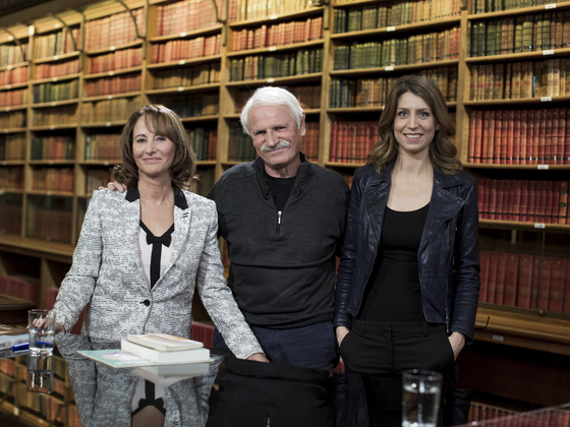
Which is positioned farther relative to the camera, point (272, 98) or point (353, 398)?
point (272, 98)

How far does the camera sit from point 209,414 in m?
1.07

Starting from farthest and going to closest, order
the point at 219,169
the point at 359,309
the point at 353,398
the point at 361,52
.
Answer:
1. the point at 219,169
2. the point at 361,52
3. the point at 359,309
4. the point at 353,398

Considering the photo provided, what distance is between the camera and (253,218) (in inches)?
73.8

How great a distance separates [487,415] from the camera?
109 centimetres

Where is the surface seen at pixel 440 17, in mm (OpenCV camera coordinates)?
(926, -1169, 3409)

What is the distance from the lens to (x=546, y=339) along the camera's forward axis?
273 centimetres

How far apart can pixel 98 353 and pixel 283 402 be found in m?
0.56

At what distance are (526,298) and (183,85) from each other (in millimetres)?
3183

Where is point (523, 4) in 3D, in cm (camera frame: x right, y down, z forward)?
(131, -114, 312)

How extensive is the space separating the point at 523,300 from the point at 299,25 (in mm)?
2367

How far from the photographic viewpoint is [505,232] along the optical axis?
3.11 meters

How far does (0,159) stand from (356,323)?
6.15 metres

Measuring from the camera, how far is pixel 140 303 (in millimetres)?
1756

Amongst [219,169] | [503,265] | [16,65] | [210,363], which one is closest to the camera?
[210,363]

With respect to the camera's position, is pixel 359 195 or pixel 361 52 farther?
pixel 361 52

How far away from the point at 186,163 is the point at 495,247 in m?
1.91

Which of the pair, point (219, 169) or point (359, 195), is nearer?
point (359, 195)

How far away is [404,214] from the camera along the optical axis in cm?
178

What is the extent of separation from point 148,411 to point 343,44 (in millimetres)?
3281

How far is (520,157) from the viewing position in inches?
125

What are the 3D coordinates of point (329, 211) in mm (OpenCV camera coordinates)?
(148, -5, 1908)

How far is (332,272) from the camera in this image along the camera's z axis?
1899mm
